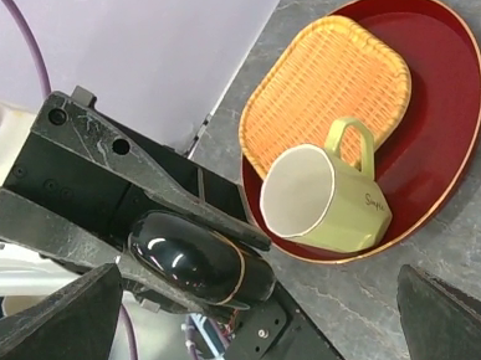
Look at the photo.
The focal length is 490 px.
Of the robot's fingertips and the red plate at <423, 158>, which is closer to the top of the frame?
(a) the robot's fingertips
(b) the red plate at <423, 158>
b
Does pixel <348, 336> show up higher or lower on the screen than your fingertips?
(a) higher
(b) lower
b
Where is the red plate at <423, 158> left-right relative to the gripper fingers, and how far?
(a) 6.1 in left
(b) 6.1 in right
b
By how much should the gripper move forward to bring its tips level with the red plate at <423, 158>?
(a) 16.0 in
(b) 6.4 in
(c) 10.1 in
c
